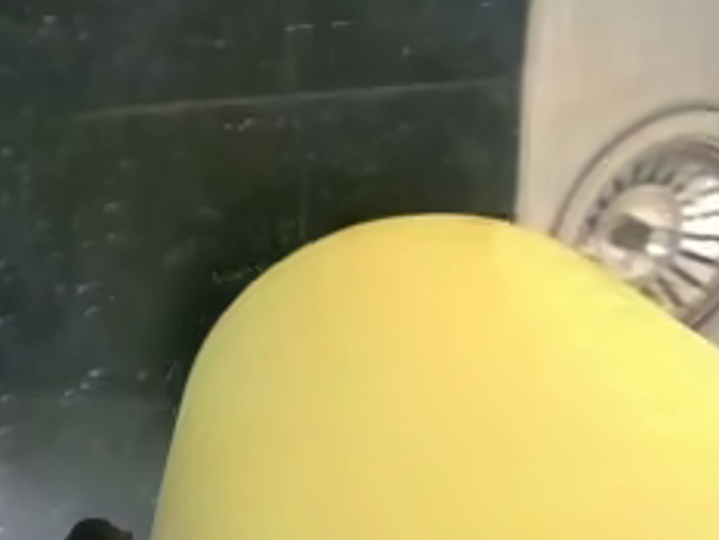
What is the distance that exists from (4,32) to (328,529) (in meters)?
0.068

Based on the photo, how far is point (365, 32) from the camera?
0.431ft

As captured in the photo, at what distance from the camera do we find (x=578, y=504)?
0.072 meters

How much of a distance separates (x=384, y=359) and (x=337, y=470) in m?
0.016

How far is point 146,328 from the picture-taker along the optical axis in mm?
126

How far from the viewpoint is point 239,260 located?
13.1cm

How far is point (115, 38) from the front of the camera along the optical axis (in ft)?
0.376

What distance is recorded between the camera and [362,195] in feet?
0.450

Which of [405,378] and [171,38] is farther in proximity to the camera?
[171,38]

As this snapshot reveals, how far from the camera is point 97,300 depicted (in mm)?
122

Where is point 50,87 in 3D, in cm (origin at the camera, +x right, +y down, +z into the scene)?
(-3.5, -2.1, 11.2)

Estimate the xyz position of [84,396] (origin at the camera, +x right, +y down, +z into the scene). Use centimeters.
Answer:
(-3.5, 1.6, 12.4)

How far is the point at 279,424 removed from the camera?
91mm

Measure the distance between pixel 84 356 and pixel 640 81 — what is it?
0.086 meters

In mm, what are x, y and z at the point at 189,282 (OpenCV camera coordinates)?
(-22, 2, 128)

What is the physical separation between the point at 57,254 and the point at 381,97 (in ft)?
0.154

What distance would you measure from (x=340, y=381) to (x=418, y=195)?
5.3 centimetres

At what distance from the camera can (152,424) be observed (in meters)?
0.130
